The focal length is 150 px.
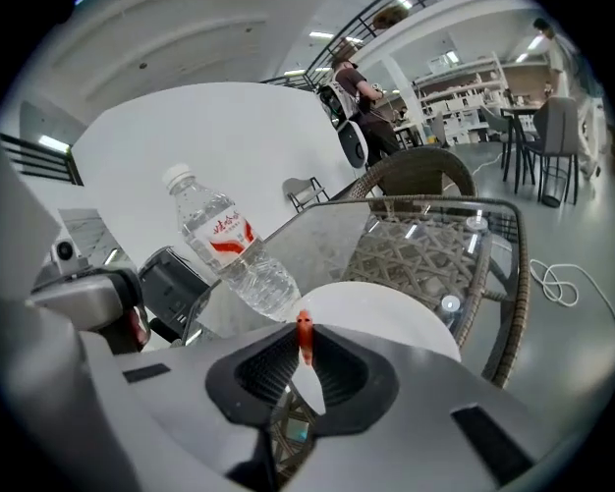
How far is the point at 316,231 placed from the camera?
390 millimetres

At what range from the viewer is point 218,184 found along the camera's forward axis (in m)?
1.579

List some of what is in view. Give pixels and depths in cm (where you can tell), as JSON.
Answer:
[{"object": "white plate", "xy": [386, 312], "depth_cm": 12.8}, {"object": "clear water bottle", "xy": [234, 253]}, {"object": "small orange-red shrimp", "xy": [305, 334]}]

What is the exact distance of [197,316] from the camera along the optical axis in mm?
352

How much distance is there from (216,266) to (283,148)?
7.551 feet

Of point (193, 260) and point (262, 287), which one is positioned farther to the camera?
point (193, 260)

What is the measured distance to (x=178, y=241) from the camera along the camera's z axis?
140.3cm

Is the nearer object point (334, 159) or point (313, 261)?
point (313, 261)

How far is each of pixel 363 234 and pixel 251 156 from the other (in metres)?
2.037

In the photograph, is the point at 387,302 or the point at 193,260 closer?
the point at 387,302

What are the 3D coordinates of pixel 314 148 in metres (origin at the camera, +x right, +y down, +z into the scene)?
(0.118, -1.584, 2.172)

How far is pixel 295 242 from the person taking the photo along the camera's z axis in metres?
0.404

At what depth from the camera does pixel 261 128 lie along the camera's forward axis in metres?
1.709

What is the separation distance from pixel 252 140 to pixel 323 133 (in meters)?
1.250

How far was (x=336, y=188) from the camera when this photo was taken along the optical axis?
251.4 cm

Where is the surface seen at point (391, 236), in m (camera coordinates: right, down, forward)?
(0.141, -0.017, 0.230)

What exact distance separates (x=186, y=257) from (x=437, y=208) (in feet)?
6.922

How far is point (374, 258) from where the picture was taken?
0.214 m
